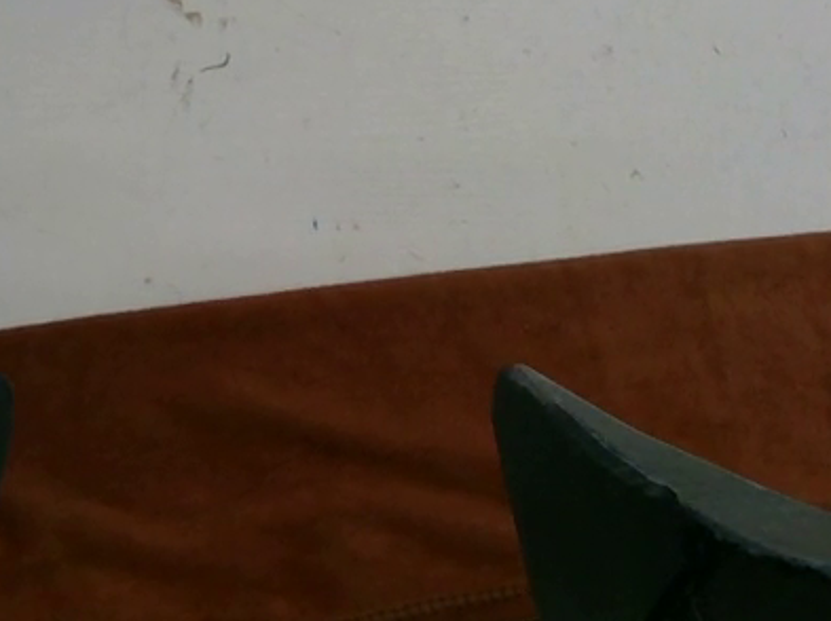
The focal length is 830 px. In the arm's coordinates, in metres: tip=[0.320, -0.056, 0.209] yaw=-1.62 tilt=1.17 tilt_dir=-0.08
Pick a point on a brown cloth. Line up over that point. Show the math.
Brown cloth: pixel (254, 480)
Where the gripper would land: (233, 456)
Gap right in the image ≈ 0.008 m
Gap up in the image ≈ -0.009 m
Image right, in the arm's axes = (cos(yaw), sin(yaw)) = (cos(-1.62), sin(-1.62)) = (-0.049, -0.999)
Image up, in the arm's axes = (-sin(yaw), cos(yaw)) = (0.999, -0.049)
Move = gap right * image right + gap up * image up = 0.008 * (-0.049, -0.999) + (-0.009) * (0.999, -0.049) = (-0.009, -0.008) m
Goal = tip + move = (0.320, -0.056) + (-0.009, -0.008) = (0.311, -0.064) m
Distance to move = sqrt((-0.009)^2 + (-0.008)^2) = 0.012 m
Lined up before moving (within 0.02 m)? 0.012 < 0.02, so yes
